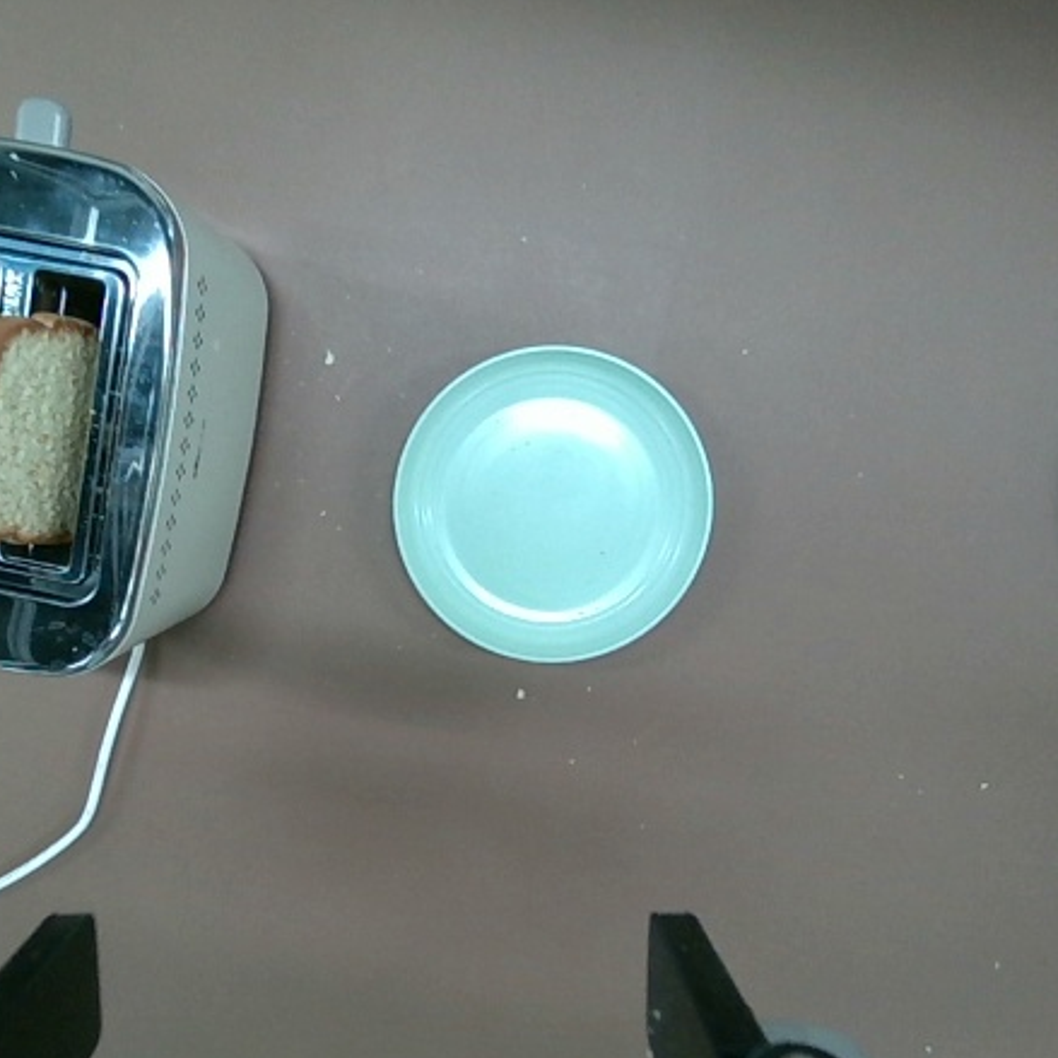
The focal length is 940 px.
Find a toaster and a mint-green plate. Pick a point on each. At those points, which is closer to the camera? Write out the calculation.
Toaster: pixel (71, 232), depth ≈ 42.4 cm
Mint-green plate: pixel (553, 485), depth ≈ 59.9 cm
Depths: 42.4 < 59.9
Closer: toaster
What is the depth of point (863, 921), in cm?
63.4
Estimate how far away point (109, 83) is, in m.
0.589
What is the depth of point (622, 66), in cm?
56.9
